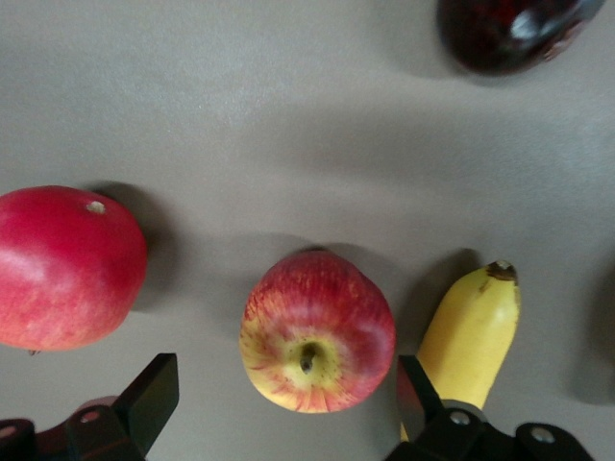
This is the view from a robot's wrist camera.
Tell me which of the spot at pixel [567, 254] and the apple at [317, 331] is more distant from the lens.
The farther one is the spot at pixel [567, 254].
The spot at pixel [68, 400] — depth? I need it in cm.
The spot at pixel [68, 400] sits about 25.5 cm away.
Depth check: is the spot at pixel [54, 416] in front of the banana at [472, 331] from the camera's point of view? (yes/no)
no
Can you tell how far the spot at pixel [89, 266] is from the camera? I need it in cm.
That's 15.7 cm.
